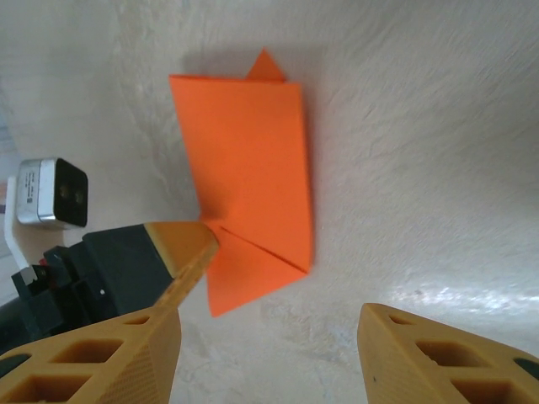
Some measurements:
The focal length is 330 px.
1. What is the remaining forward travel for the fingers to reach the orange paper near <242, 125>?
10 cm
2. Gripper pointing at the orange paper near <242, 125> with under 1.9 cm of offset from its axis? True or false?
False
